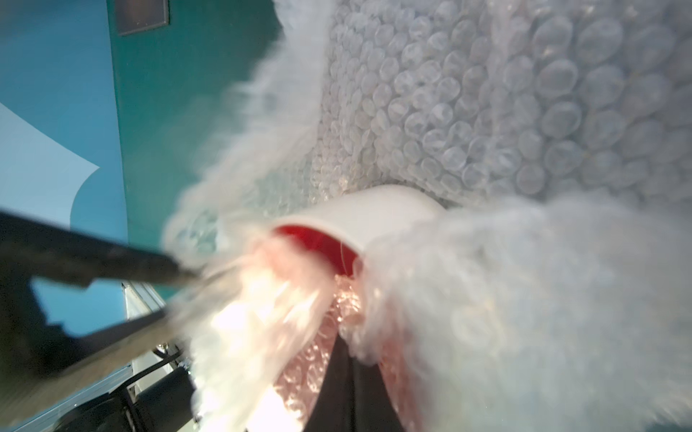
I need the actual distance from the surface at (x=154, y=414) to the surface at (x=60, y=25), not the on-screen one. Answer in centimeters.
about 51.1cm
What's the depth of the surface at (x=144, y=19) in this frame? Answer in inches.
about 11.0in
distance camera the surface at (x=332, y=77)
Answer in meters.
about 0.143m
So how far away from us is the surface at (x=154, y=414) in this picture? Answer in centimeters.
about 28.7cm
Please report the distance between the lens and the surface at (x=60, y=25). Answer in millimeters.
about 347mm
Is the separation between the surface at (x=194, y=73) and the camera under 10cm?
no
